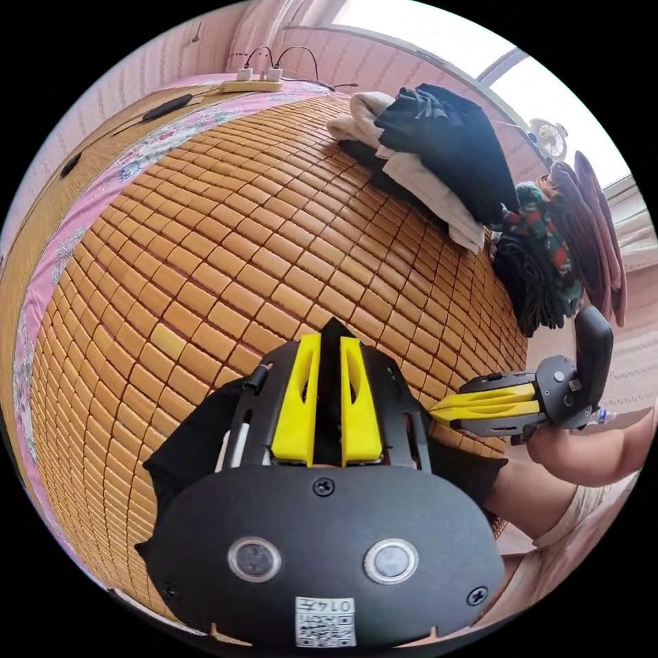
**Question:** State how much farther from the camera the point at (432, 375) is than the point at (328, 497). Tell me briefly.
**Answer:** 19.9 centimeters.

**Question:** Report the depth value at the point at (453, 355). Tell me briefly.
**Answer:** The depth is 25.8 centimeters.

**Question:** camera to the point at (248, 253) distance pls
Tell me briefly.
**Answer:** Roughly 19.4 centimeters.

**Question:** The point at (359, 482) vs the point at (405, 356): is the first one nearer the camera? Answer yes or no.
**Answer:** yes

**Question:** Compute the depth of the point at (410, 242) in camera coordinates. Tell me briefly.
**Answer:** The point at (410, 242) sits about 26.9 centimeters away.

